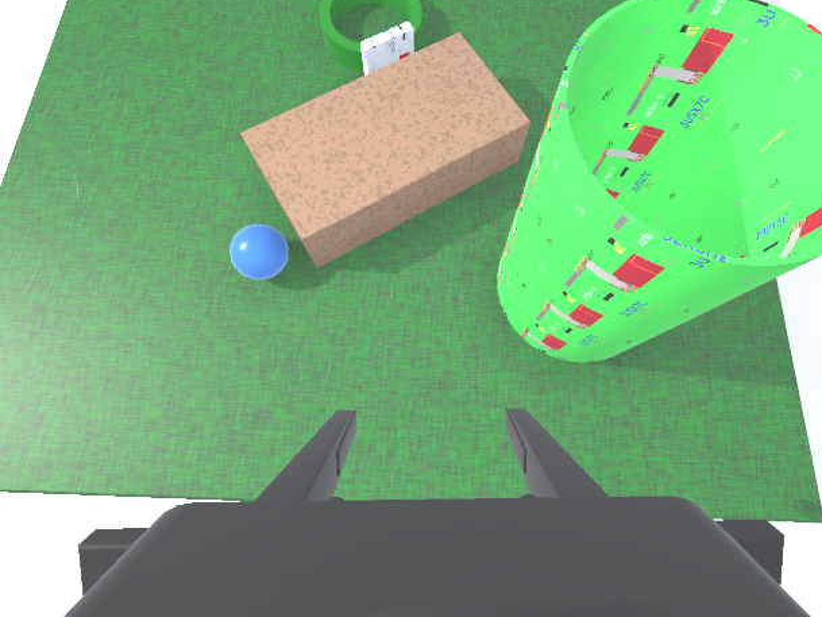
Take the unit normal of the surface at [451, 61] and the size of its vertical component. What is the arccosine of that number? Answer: 0°
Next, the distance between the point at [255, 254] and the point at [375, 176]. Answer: 10 centimeters
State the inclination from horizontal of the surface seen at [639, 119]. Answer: 89°
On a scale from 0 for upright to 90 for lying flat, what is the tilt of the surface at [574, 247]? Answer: 1°
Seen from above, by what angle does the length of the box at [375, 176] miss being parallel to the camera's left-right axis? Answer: 31°
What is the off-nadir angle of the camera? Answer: 17°
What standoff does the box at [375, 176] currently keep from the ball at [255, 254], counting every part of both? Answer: 1 centimeter
